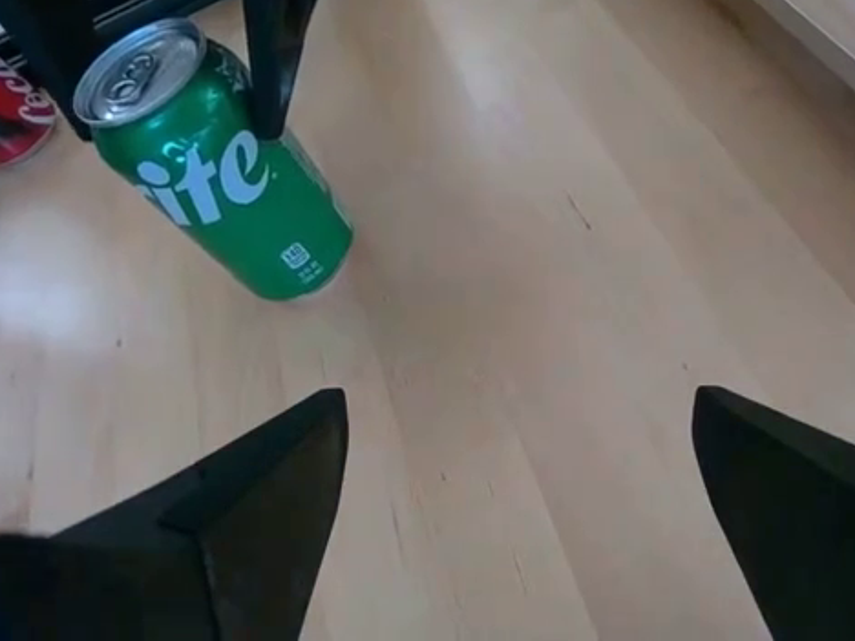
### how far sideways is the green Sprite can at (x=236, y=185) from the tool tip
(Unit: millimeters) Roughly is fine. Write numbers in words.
One hundred millimetres to the left.

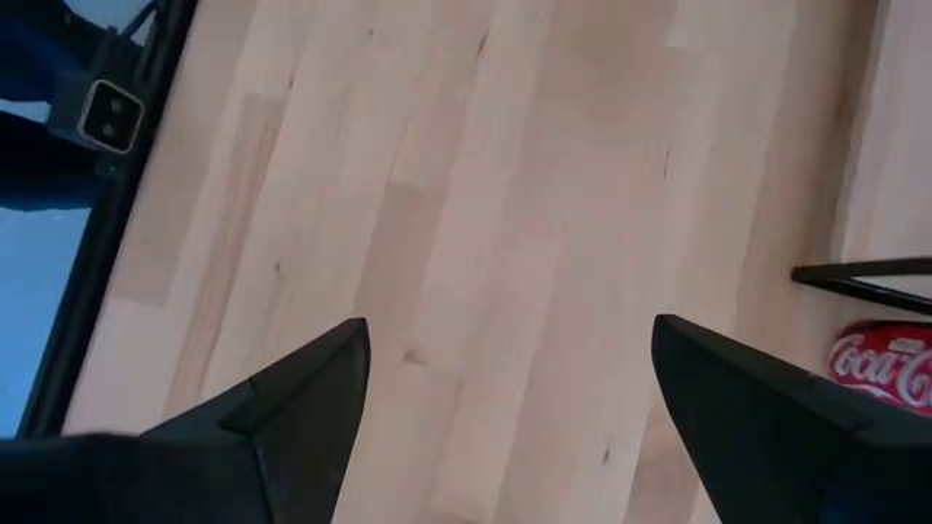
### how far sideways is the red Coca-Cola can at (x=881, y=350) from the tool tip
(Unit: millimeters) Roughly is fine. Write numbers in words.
Two hundred sixty-four millimetres to the right.

